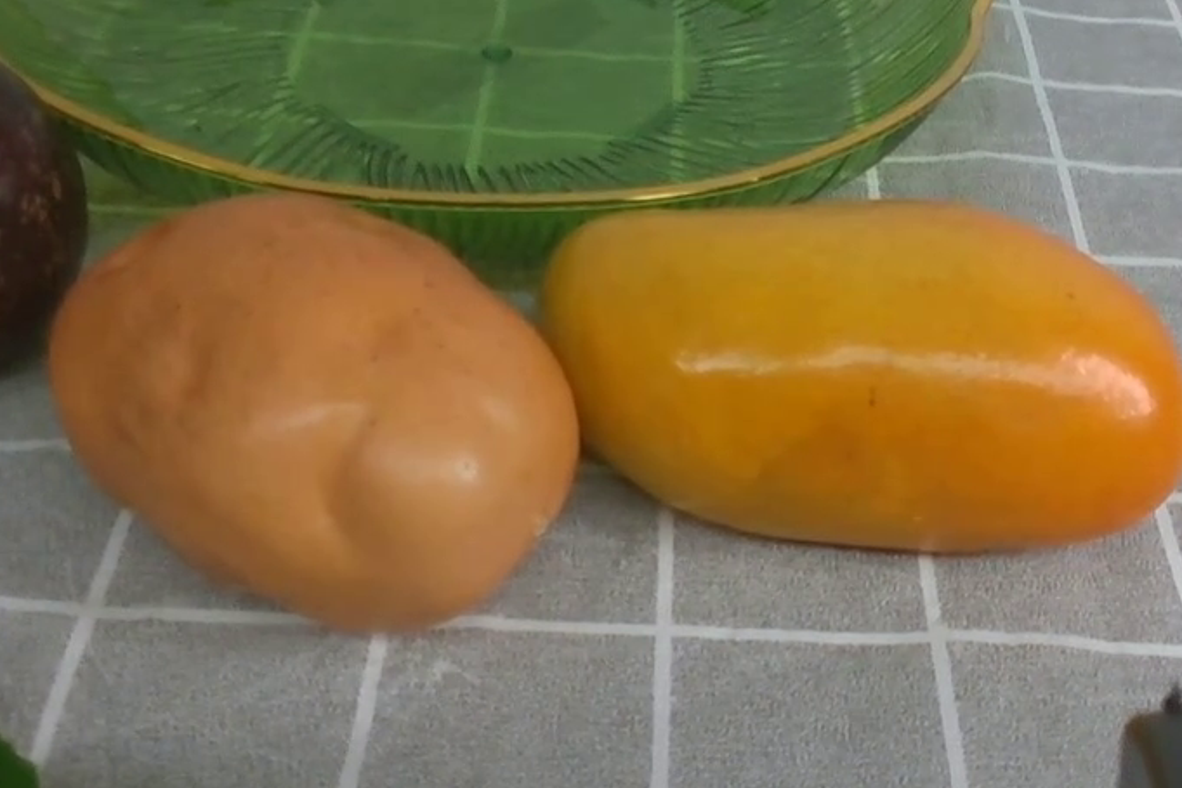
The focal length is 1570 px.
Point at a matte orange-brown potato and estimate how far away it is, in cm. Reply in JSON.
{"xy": [311, 396], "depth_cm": 23.5}
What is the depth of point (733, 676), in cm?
27.1
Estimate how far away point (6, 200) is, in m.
0.29
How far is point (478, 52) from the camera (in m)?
0.41
